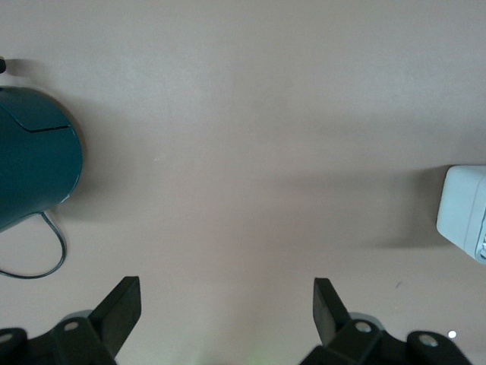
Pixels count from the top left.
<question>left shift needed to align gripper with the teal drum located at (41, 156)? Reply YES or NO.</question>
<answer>YES</answer>
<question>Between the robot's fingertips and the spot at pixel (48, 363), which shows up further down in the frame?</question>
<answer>the spot at pixel (48, 363)</answer>
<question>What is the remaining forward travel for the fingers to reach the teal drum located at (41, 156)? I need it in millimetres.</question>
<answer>approximately 288 mm</answer>
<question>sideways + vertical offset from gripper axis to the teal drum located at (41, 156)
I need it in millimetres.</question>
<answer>left: 301 mm, then up: 82 mm</answer>
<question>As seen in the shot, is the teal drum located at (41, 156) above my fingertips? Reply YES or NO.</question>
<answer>YES</answer>
